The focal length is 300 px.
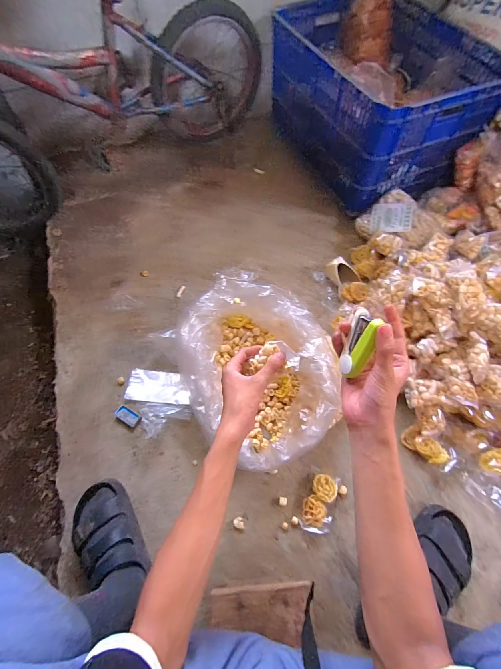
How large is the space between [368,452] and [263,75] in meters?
1.213

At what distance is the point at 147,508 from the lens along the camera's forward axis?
610mm

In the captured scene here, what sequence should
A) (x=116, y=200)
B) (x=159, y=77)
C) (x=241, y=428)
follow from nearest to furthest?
(x=241, y=428), (x=159, y=77), (x=116, y=200)

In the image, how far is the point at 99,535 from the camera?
0.535 metres

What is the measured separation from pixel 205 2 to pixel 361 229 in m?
0.733

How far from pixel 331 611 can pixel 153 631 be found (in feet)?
1.249

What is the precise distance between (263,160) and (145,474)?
40.72 inches

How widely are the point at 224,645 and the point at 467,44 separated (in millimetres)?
1369

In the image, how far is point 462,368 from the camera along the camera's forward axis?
0.626 metres

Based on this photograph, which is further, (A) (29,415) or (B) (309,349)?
(A) (29,415)

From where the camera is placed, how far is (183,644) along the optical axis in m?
0.325

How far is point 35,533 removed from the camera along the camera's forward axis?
0.647 metres

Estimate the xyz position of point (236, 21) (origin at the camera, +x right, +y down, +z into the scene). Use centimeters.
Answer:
(-4.1, -91.0, 87.5)

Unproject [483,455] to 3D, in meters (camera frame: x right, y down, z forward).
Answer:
(0.483, 0.251, 0.625)

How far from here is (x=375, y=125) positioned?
28.60 inches

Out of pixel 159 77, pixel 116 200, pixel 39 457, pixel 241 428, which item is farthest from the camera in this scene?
pixel 116 200

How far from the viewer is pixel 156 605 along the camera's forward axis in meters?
0.319

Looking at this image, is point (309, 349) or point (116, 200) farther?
point (116, 200)

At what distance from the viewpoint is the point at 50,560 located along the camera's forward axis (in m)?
0.617

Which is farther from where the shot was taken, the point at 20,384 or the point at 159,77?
the point at 159,77

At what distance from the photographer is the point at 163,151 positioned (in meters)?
1.017

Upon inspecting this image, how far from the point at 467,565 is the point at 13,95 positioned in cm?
155.3

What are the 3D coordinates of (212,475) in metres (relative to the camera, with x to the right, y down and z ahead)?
(-0.048, 0.177, 0.377)
